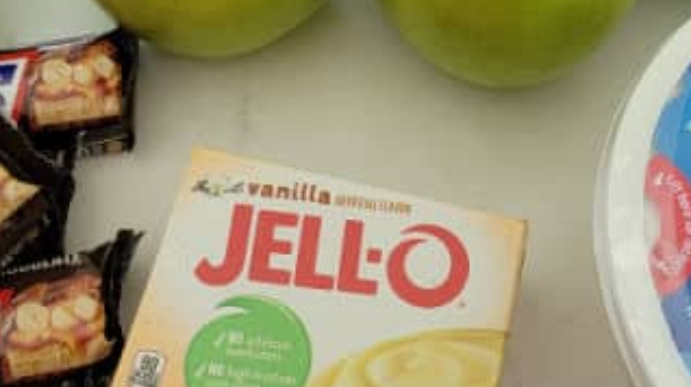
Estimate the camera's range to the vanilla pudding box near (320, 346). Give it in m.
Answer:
I'd estimate 0.381 meters.
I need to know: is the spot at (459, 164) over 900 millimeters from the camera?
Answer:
nope
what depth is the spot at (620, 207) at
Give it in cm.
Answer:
About 38.3 centimeters.
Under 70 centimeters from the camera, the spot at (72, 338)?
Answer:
yep
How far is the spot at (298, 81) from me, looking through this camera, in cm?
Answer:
It's 45.8 centimeters away.
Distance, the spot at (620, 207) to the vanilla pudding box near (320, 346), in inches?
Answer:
My estimate is 3.0 inches.
